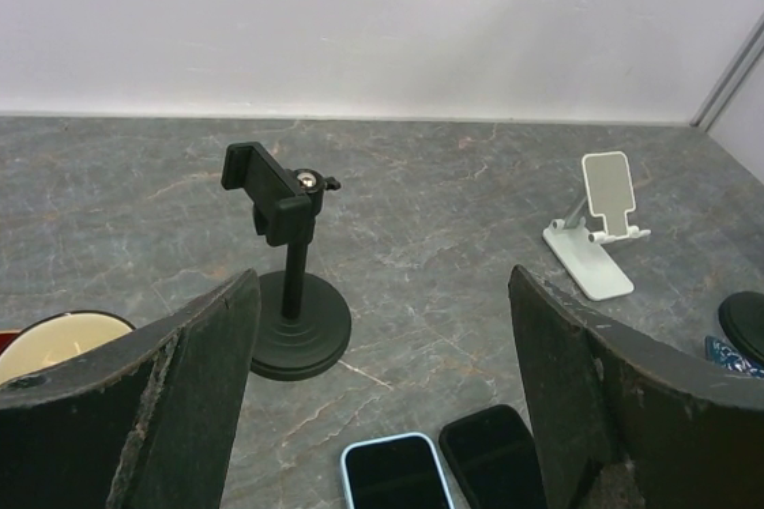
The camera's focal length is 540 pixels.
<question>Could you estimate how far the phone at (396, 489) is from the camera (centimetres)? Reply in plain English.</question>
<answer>The phone at (396, 489) has a depth from the camera of 39.0 cm.</answer>
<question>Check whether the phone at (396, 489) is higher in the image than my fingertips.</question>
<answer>No.</answer>
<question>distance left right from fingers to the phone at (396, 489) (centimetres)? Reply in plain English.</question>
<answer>The side-to-side move that centers the gripper on the phone at (396, 489) is 0.6 cm to the right.</answer>
